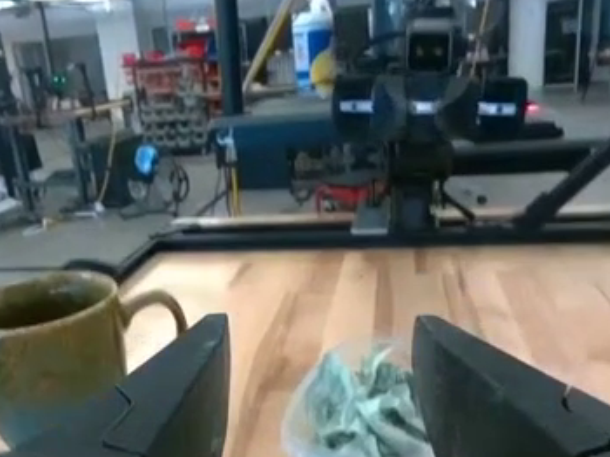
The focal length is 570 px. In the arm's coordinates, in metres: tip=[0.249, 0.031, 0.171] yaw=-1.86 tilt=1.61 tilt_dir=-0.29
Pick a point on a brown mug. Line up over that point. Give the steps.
Brown mug: pixel (35, 354)
Spot straight below the gripper: below the image
Offset right in the image ≈ -0.151 m
Offset up in the image ≈ 0.177 m
Image right, in the arm's axes = (cos(yaw), sin(yaw)) = (cos(-1.86), sin(-1.86)) = (-0.285, -0.958)
Image up, in the arm's axes = (-sin(yaw), cos(yaw)) = (0.958, -0.285)
Move = offset right × image right + offset up × image up = -0.151 × (-0.285, -0.958) + 0.177 × (0.958, -0.285) = (0.213, 0.094) m
Goal = tip + move = (0.249, 0.031) + (0.213, 0.094) = (0.462, 0.125) m
Length of the move = √(0.213² + 0.094²) = 0.233 m
Already lined up (within 0.02 m)? 0.233 ≥ 0.02, so no
